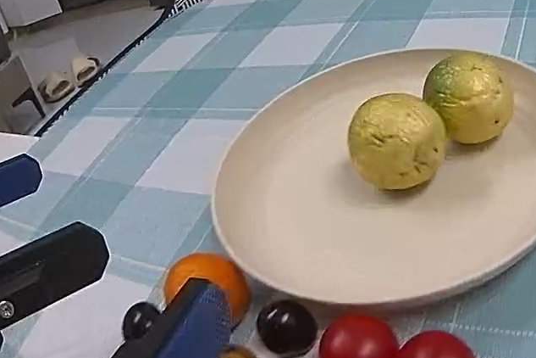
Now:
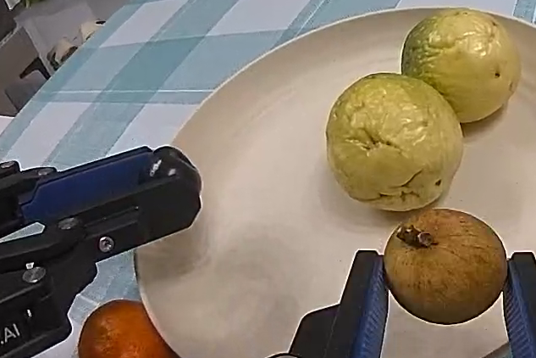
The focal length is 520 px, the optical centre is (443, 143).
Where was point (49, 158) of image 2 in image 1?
[93, 164]
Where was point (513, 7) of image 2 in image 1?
[499, 49]
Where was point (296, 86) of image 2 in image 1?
[330, 105]
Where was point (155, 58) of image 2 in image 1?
[191, 83]
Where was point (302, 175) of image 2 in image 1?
[341, 169]
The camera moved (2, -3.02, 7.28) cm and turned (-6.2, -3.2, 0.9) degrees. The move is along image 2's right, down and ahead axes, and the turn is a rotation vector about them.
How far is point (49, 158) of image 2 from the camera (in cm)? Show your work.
Match in image 1: (93, 164)
Lens distortion: too large to triangulate
Depth ≈ 29.2 cm
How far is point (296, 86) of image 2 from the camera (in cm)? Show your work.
Match in image 1: (330, 105)
Lens distortion: small
Corrected for the turn = (330, 105) rotated by (6.2, 3.2, -0.9) degrees = (358, 50)
Parallax in x = 358 - 296 = 62 px
Pixels from centre = 358 - 443 = -85 px
Depth = (focal length × move right - pixels from centre × move ahead) / parallax = (520 × 2 - (-85) × 7.28) / 62 = (1040 - (-618.8)) / 62 = 1658.8 / 62 = 26.8 cm
